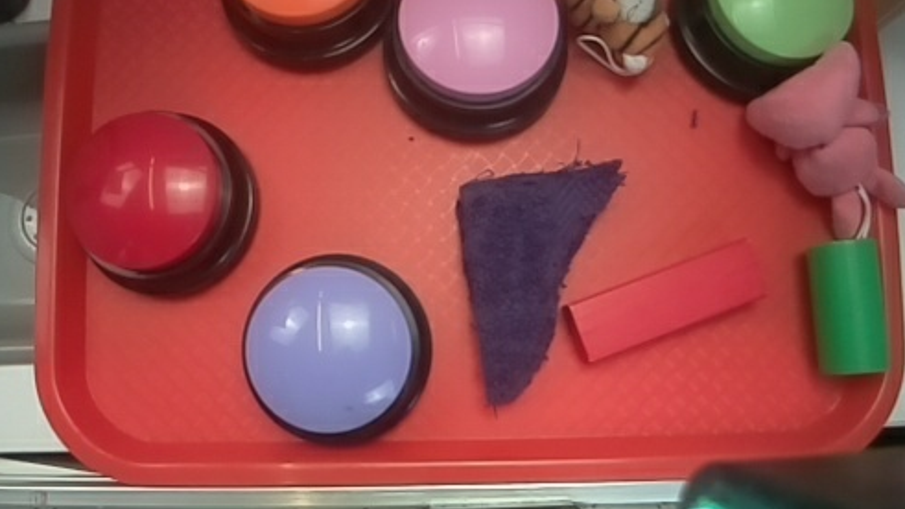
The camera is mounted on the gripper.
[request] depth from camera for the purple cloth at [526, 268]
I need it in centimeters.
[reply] 27.6 centimeters from the camera.
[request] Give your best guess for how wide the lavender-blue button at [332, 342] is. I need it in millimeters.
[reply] Best guess: 80 millimeters.
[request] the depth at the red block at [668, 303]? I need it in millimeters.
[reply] 281 millimeters, roughly.
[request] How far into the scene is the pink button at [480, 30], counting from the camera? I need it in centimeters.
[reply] Roughly 26.2 centimeters.
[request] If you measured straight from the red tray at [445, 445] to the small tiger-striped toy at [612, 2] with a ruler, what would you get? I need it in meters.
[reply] About 0.216 meters apart.
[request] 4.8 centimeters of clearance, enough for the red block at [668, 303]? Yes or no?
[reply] yes
